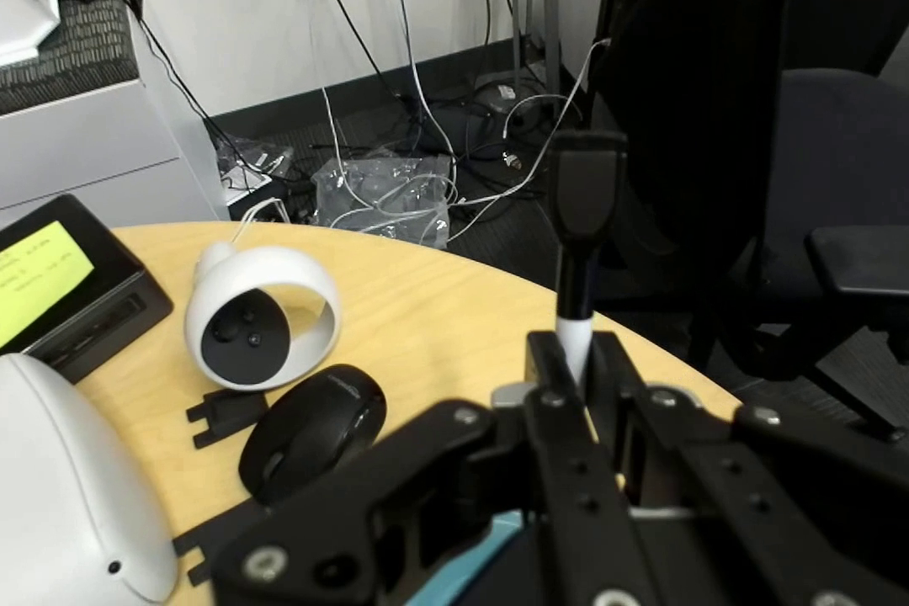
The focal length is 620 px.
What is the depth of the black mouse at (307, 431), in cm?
34.9
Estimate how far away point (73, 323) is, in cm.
38.5
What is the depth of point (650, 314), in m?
1.30
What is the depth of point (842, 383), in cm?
109.6
